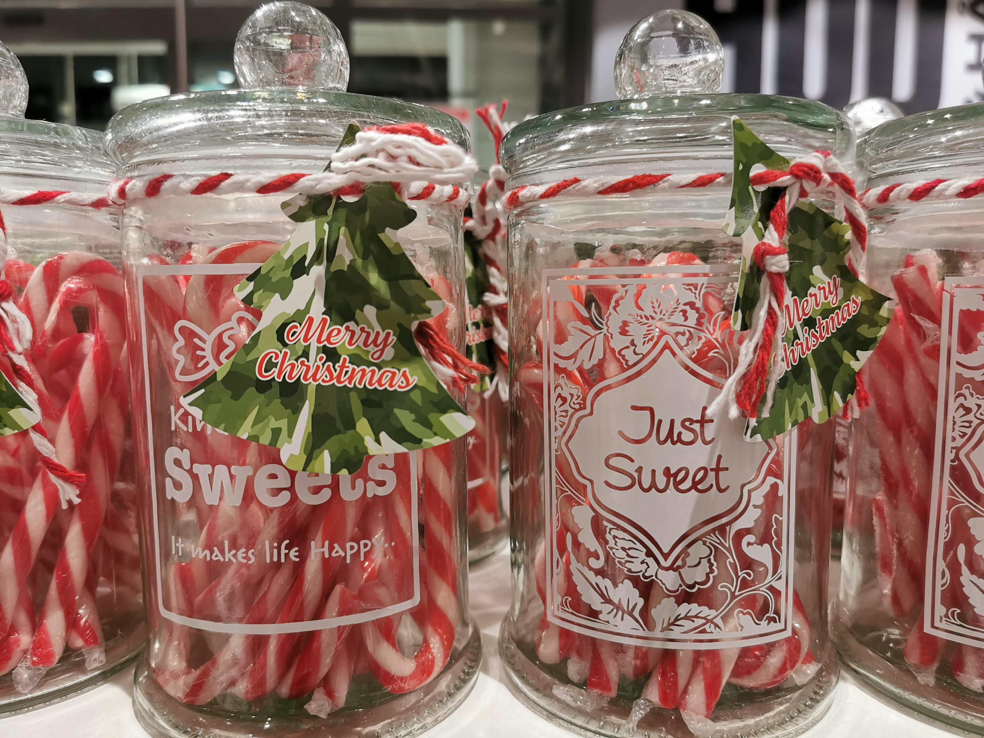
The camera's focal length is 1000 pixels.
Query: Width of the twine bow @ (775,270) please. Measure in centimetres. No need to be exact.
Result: 3 cm.
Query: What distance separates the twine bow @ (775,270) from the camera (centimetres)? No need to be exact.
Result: 26 cm.
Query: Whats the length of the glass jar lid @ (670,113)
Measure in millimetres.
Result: 94 mm.
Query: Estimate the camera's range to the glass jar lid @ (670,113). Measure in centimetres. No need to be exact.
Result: 28 cm.
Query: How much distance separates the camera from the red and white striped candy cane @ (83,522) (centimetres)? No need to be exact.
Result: 32 cm.
